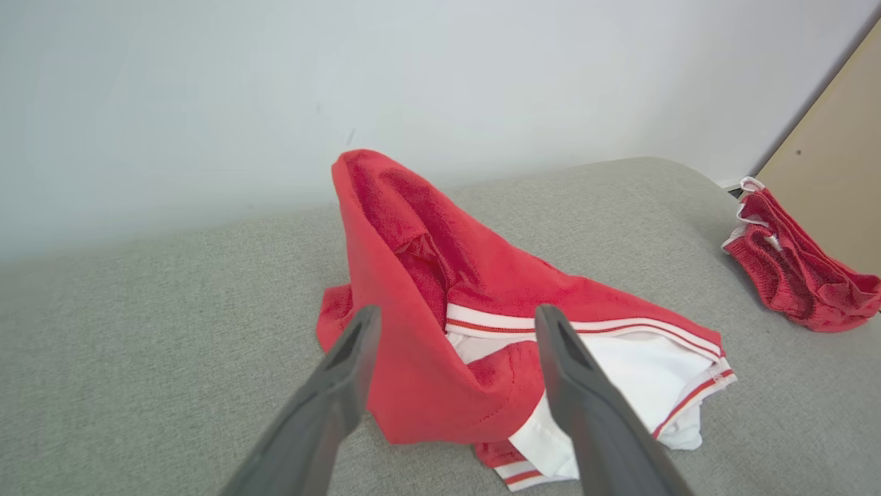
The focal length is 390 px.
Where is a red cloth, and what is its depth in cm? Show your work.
Pixel: (828, 297)
Edges: (764, 303), (814, 241)
Apparent size = sqrt((814 - 764)^2 + (303 - 241)^2) = 80 px
Physical size: about 6.8 cm
Depth = focal length * physical size / apparent size = 390 * 6.8 / 80 = 33.1 cm
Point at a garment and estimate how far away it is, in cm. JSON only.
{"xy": [459, 289], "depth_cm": 23.4}
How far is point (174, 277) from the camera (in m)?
0.280
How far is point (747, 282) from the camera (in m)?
0.380
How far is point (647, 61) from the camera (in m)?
0.592
